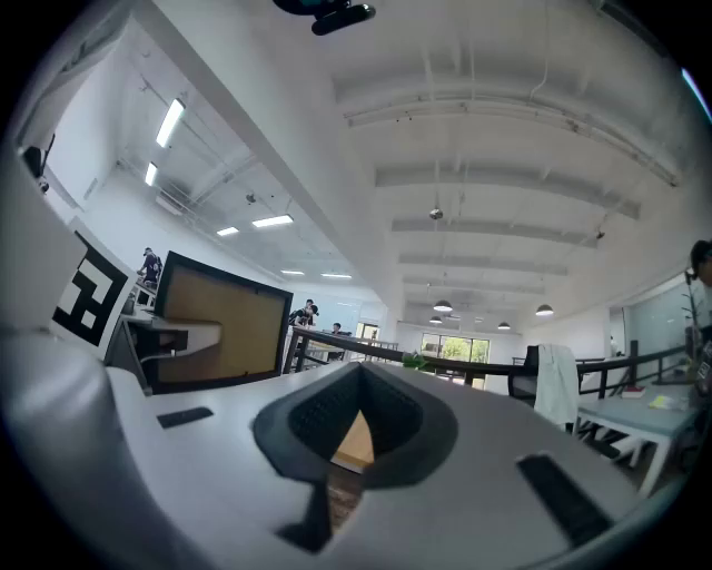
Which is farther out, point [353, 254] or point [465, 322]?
point [465, 322]
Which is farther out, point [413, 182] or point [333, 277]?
point [333, 277]
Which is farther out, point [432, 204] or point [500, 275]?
point [500, 275]
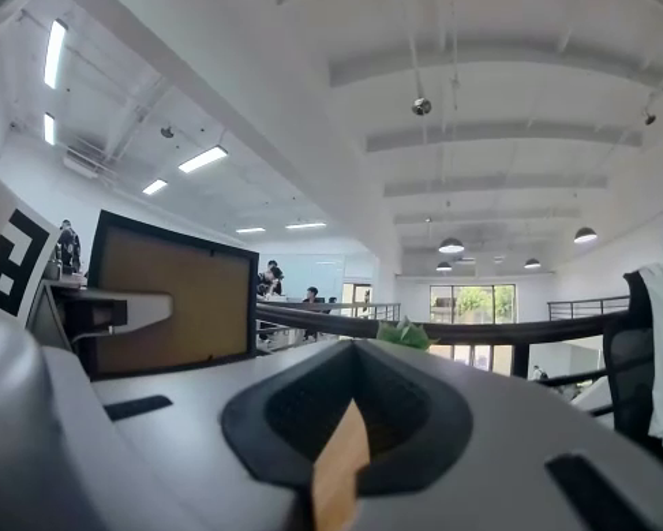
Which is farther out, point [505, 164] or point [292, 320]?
point [505, 164]
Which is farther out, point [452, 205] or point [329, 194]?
point [452, 205]
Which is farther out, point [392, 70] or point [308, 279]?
point [308, 279]
